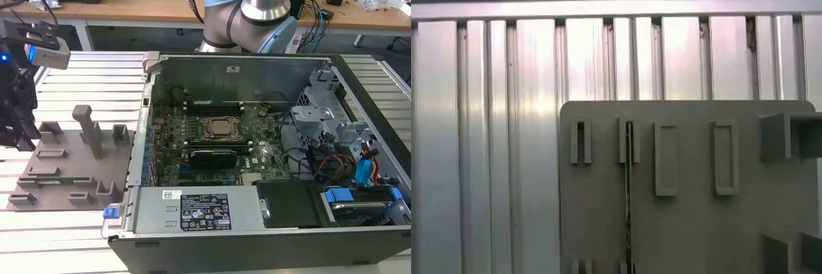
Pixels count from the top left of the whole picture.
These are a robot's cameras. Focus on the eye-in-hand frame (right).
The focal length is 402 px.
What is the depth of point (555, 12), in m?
0.33
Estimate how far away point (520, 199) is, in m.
0.32
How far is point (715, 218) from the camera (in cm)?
31.7
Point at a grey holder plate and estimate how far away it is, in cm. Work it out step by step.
Pixel: (691, 224)
Endpoints: (561, 238), (816, 234)
Apparent span = √((816 - 561)² + (238 - 234)²) = 255 px
Actual span ≈ 20.4 cm
Distance = focal length · actual span / apparent span = 402 · 20.4 / 255 = 32.2 cm
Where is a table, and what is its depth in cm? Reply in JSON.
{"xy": [429, 184], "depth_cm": 31.8}
